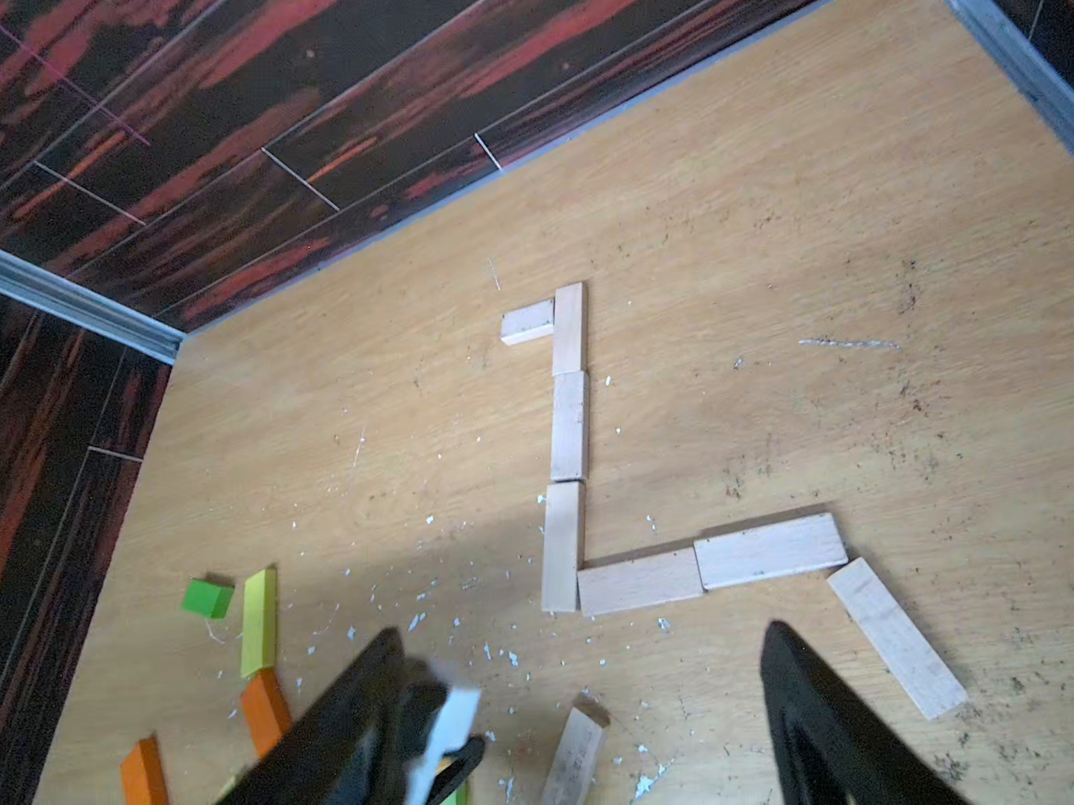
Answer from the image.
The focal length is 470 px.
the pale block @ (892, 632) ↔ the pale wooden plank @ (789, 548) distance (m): 0.063
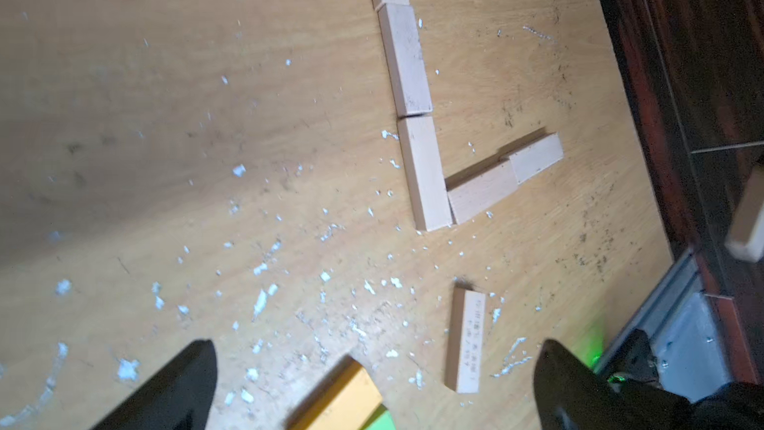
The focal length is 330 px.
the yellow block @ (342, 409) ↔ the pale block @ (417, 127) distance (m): 0.200
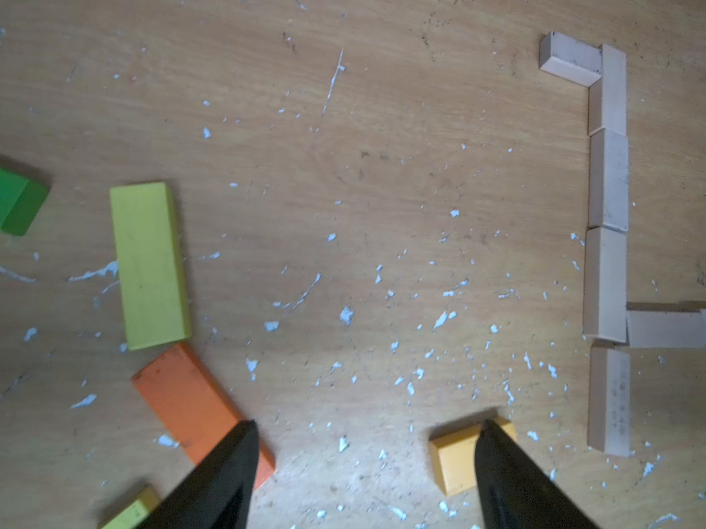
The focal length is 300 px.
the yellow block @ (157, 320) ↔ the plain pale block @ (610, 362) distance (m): 0.327
